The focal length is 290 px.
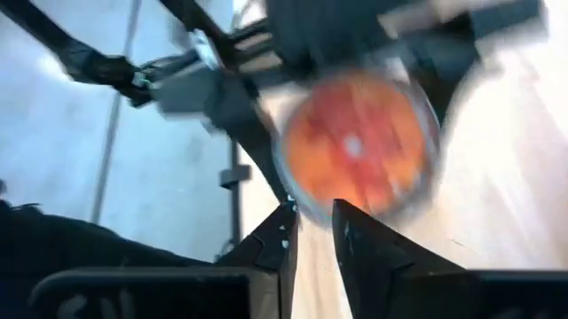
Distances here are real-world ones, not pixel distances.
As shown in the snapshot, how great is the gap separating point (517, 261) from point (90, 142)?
2.78 metres

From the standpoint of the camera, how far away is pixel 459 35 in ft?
0.46

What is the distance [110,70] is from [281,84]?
0.55 metres

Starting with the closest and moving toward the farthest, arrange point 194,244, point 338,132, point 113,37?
1. point 338,132
2. point 194,244
3. point 113,37

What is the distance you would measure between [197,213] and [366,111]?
5.329 ft

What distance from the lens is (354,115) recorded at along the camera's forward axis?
0.15 meters

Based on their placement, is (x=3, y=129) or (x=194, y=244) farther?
(x=3, y=129)

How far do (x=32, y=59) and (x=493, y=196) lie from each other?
178.85 inches

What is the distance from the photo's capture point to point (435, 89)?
14.4 centimetres

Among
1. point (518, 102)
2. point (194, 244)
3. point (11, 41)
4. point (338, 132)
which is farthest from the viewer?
point (11, 41)

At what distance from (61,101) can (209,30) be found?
3098mm

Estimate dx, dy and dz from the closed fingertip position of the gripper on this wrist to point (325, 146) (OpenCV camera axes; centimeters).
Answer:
(1.1, -2.6, 4.4)

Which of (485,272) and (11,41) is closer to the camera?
(485,272)

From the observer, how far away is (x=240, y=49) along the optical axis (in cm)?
56.2

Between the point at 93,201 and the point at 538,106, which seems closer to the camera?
the point at 538,106

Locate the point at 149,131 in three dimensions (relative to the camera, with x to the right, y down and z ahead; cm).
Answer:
(-98.5, -21.8, 207.6)

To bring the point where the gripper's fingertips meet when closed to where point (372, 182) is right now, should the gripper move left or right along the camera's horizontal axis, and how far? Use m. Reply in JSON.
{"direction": "right", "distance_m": 0.035}

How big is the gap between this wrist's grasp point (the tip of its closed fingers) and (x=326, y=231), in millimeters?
302

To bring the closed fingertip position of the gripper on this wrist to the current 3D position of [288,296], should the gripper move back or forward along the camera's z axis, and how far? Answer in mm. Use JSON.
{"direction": "back", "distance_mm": 33}

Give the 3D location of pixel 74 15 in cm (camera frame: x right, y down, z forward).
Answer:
(-239.9, -167.0, 323.9)

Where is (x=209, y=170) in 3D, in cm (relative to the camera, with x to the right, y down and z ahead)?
(-45.5, 5.4, 171.8)

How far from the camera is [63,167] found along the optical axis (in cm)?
239.1

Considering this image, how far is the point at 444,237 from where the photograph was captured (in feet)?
1.08

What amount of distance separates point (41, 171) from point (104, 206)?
1.05 m

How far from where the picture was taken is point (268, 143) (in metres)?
0.15

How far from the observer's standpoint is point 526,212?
0.998 feet

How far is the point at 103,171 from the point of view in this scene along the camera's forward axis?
214.6cm
